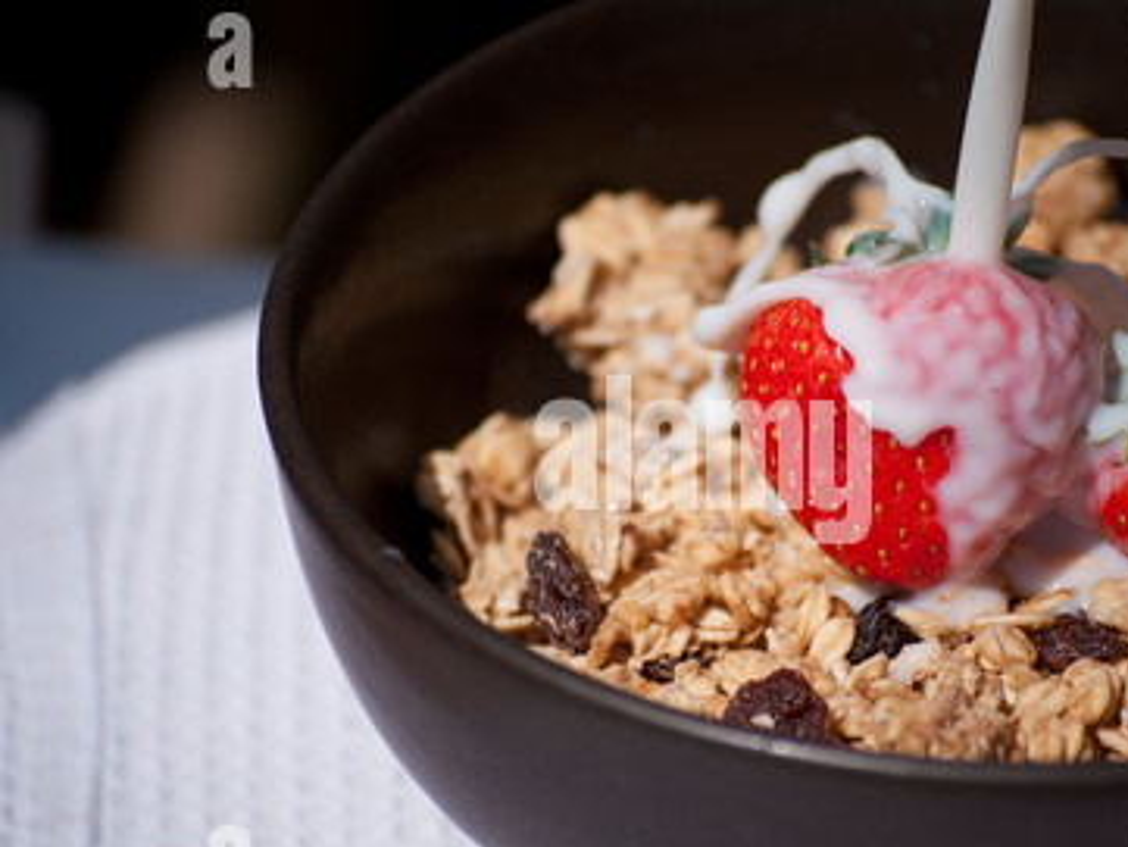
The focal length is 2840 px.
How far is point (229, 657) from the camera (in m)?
0.327
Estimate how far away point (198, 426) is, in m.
0.363
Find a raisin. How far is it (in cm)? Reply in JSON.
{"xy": [560, 592], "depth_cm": 28.4}
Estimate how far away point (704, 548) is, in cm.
28.9
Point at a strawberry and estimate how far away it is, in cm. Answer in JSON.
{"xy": [917, 410], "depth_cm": 26.9}
